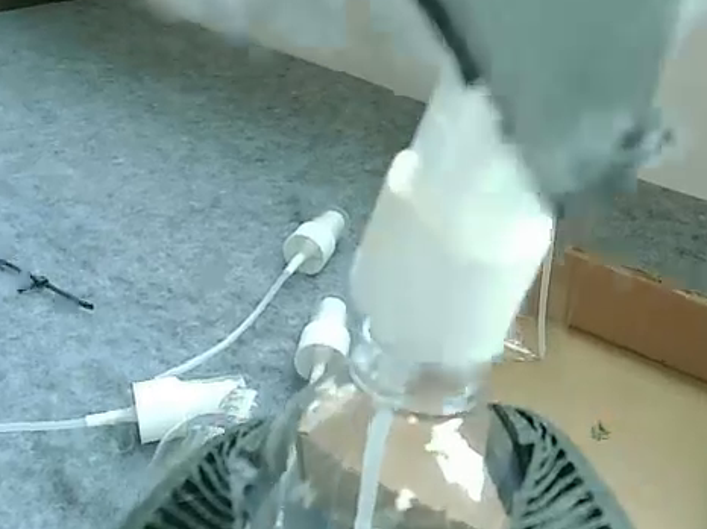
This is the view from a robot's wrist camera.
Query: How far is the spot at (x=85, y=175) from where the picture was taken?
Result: 43.1cm.
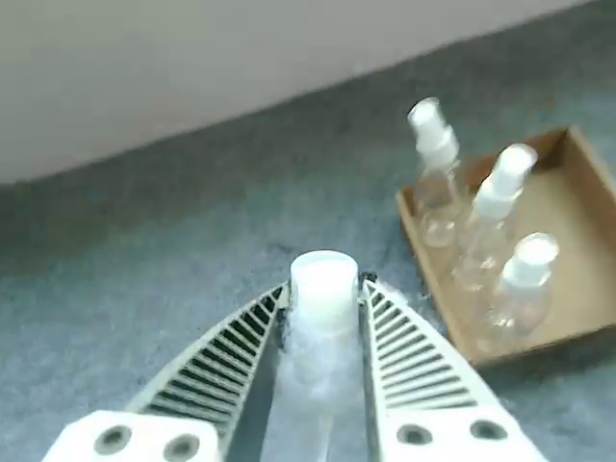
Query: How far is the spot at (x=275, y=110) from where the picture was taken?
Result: 51.1cm.
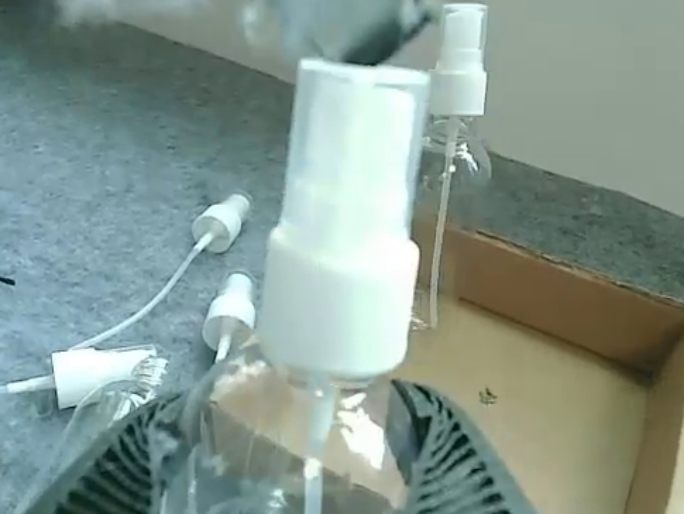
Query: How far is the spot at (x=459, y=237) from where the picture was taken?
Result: 29.6cm.
